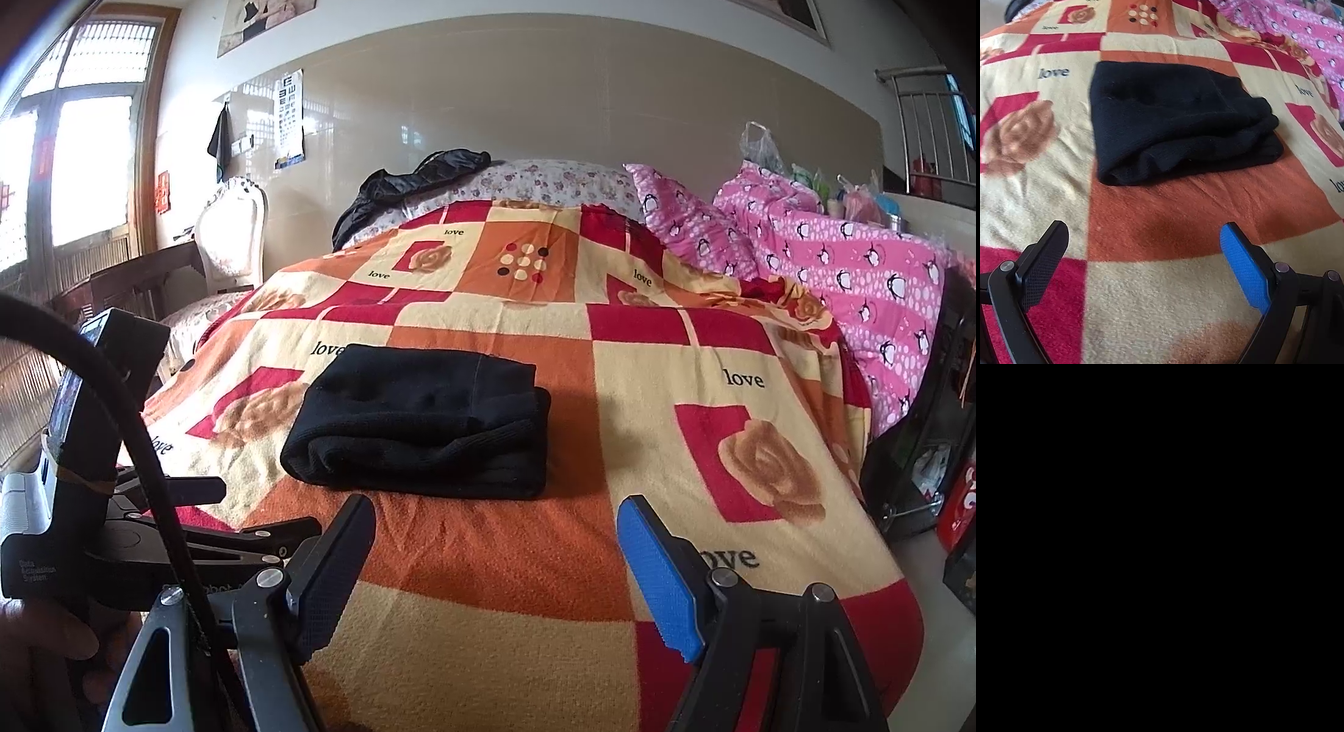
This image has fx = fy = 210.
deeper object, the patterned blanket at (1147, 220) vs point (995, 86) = Point (995, 86).
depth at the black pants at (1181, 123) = 15cm.
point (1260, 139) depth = 19cm.
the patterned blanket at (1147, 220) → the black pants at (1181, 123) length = 8cm.
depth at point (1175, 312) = 12cm.
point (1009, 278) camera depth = 6cm.
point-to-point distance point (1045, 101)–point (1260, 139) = 27cm.
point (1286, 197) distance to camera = 19cm.
